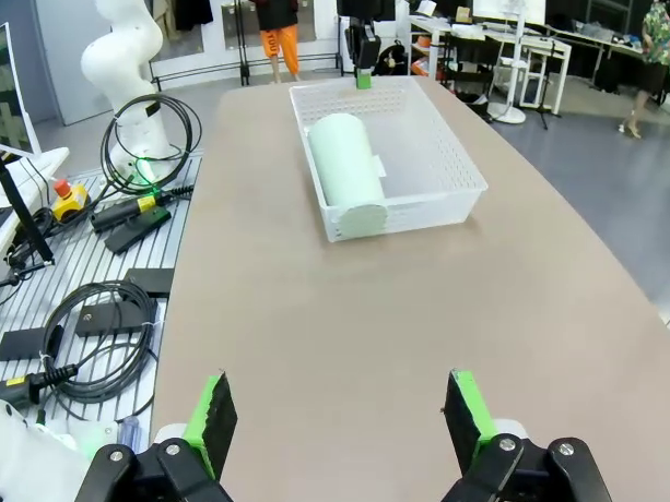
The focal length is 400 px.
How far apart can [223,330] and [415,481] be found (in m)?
0.244

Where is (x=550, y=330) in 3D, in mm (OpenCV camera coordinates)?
(236, 85, 384)

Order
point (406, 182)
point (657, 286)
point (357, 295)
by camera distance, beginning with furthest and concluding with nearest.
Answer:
point (657, 286)
point (406, 182)
point (357, 295)

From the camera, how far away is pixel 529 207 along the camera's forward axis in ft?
1.825

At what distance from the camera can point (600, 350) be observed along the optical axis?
357 millimetres

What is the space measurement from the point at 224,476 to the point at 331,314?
0.198 meters

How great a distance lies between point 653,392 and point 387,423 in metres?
0.298

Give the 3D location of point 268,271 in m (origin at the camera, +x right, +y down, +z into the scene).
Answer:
(-0.079, 0.024, 0.467)

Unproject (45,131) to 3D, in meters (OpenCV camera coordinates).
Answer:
(-3.236, -1.372, 3.454)

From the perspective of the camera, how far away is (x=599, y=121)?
310.6 cm

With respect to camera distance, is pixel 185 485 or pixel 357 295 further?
pixel 357 295

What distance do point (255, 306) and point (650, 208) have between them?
8.958 feet

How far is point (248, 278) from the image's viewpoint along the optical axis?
45.7 cm

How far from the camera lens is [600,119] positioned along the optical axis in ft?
10.355

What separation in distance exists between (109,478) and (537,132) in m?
3.334

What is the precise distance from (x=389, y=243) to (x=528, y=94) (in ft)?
11.234

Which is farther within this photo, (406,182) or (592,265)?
(406,182)

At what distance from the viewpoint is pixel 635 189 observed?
2.201 metres

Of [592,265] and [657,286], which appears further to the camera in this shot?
[657,286]

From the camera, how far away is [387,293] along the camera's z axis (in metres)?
0.435

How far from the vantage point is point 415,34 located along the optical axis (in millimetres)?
3153

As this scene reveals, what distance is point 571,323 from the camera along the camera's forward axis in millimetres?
388

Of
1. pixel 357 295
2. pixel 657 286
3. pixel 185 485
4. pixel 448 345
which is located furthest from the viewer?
pixel 657 286
